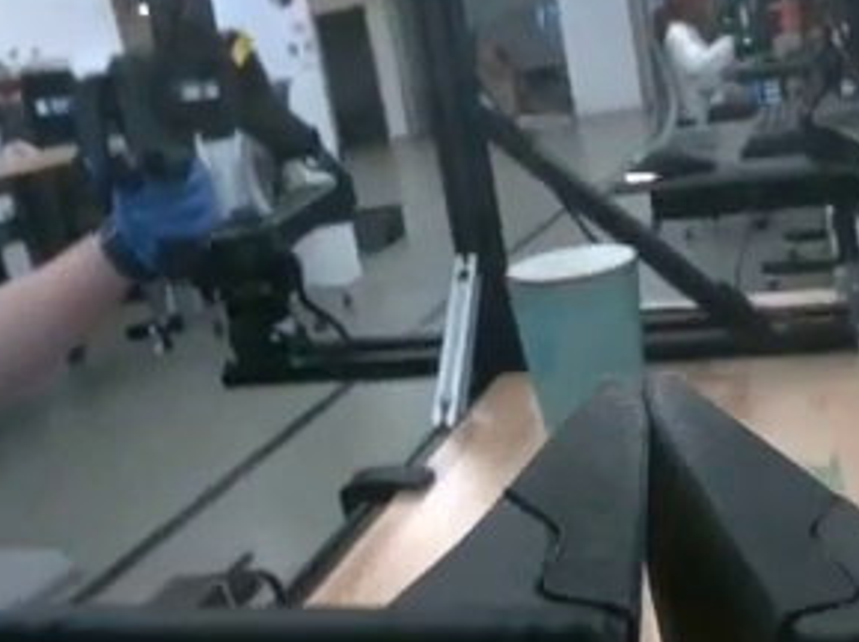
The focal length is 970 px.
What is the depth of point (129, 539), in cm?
268.5
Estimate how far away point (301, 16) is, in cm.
431.2
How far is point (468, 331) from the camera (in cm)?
79.2
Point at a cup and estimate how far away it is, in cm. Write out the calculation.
Position in the image: (575, 283)
Edges: (523, 347), (641, 318)
Apparent span = √((641 - 523)² + (347 - 318)²) = 122 px
Actual span ≈ 8.6 cm
Depth = focal length · actual span / apparent span = 970 · 8.6 / 122 = 68.4 cm
